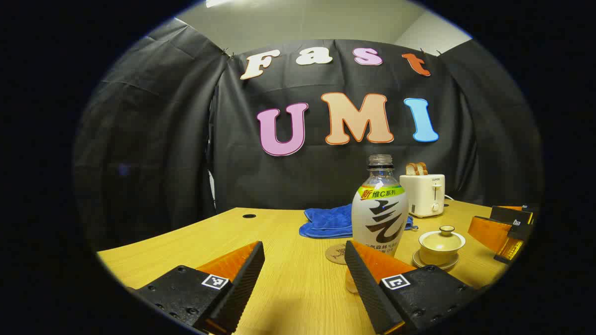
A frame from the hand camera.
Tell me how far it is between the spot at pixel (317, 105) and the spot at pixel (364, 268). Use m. approx. 0.796 meters
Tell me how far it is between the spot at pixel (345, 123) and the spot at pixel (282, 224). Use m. approx. 0.581 meters
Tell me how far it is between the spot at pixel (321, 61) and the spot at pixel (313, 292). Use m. approx. 1.106 meters
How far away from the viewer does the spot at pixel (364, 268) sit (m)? approx. 0.081 meters
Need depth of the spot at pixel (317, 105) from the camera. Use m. approx. 0.747 meters
